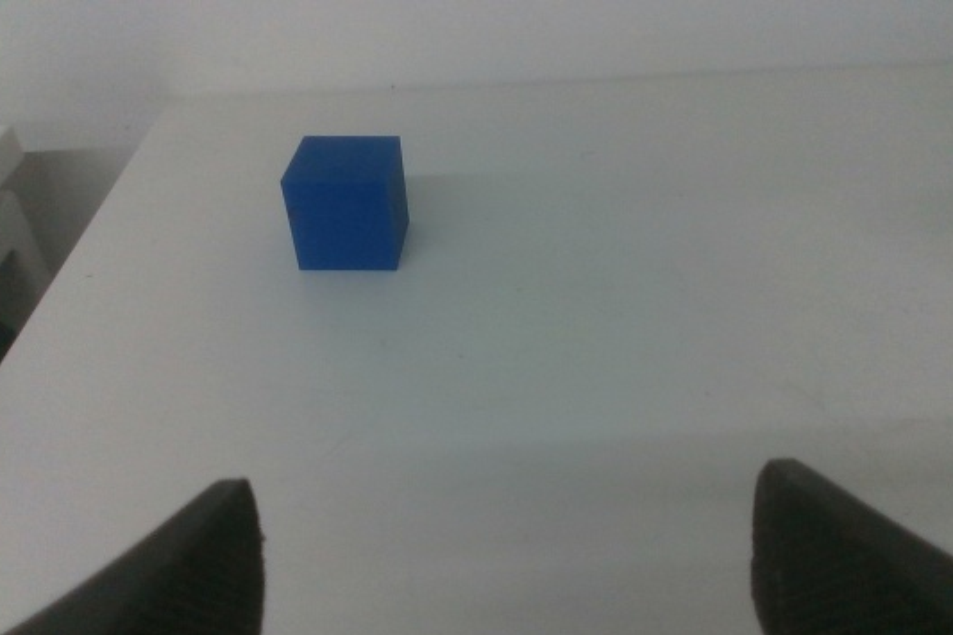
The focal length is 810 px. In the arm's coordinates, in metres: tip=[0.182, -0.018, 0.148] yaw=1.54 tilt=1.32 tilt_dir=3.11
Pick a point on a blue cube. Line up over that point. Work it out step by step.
Blue cube: at (342, 181)
Where the gripper would land: below the picture
Gap right in the picture ≈ -0.069 m
Gap up in the picture ≈ 0.254 m
Picture right, in the arm's axes = (cos(yaw), sin(yaw)) = (cos(1.54), sin(1.54)) = (0.031, 1.000)
Picture up, in the arm's axes = (-sin(yaw), cos(yaw)) = (-1.000, 0.031)
Move = gap right × picture right + gap up × picture up = -0.069 × (0.031, 1.000) + 0.254 × (-1.000, 0.031) = (-0.256, -0.061) m
New position = tip + move = (0.182, -0.018) + (-0.256, -0.061) = (-0.074, -0.079) m
Length of the move = √((-0.256)² + (-0.061)²) = 0.263 m
Lined up before the move (within 0.02 m)? 0.263 ≥ 0.02, so no
